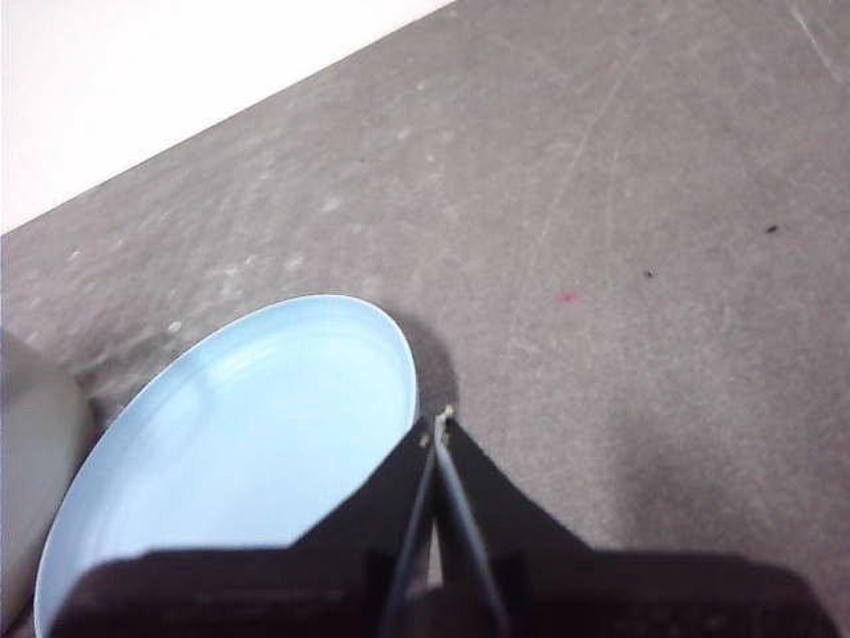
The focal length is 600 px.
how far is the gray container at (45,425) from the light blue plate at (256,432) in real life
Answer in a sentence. The straight-line distance between the light blue plate at (256,432) and the gray container at (45,425) is 4.1 inches.
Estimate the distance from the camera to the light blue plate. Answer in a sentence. In this image, the depth of the light blue plate is roughly 12.3 inches.
